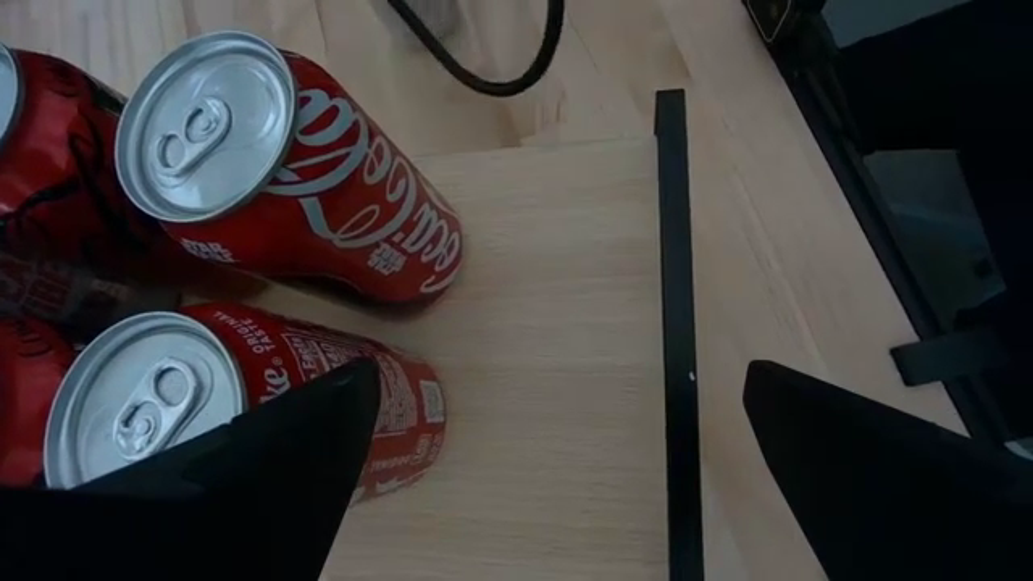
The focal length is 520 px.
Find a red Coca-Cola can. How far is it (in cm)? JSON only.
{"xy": [275, 179], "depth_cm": 12.6}
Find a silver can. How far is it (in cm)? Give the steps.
Location: (152, 386)
Edge pixels: (48, 425), (226, 351)
Size in the image = sqrt((226 - 48)^2 + (425 - 351)^2) = 193 px
Actual size: about 4.6 cm
Distance = focal length * actual size / size in the image = 520 * 4.6 / 193 = 12.4 cm
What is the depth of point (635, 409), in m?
0.21
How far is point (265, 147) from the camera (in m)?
0.13
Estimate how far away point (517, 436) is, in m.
0.22
